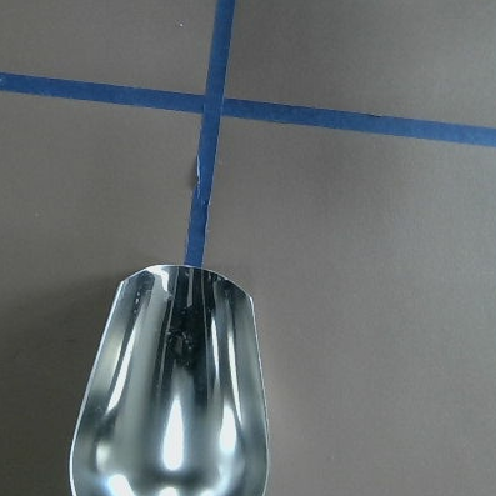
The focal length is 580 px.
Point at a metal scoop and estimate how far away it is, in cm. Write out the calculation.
Position in the image: (169, 450)
Opposite edges: (78, 421), (265, 421)
Size in the image = 265 - 78 = 187 px
Actual size ~ 9.5 cm
Depth = focal length * actual size / size in the image = 580 * 9.5 / 187 = 29.5 cm
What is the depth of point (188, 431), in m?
0.293
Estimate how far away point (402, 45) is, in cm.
31.4
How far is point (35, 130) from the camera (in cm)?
31.9
